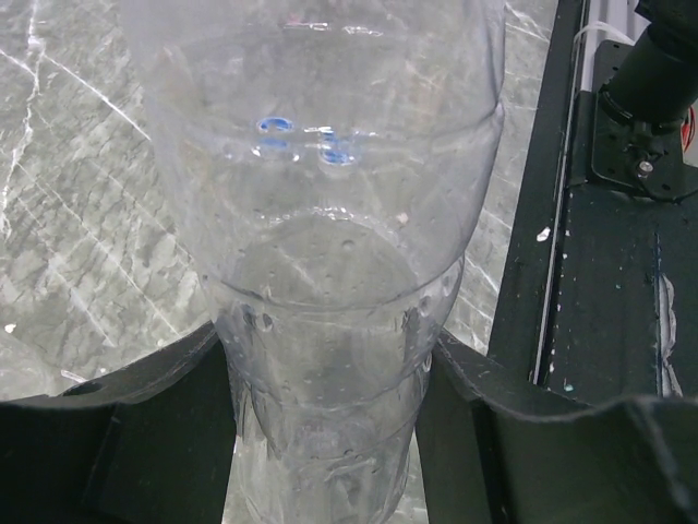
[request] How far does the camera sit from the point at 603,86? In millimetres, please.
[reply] 363 millimetres
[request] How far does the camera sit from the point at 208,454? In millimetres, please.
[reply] 102 millimetres
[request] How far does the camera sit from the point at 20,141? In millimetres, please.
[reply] 307 millimetres
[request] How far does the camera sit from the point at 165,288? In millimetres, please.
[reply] 252 millimetres
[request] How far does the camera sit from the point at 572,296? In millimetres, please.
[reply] 267 millimetres
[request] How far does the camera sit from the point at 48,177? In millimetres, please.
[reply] 291 millimetres
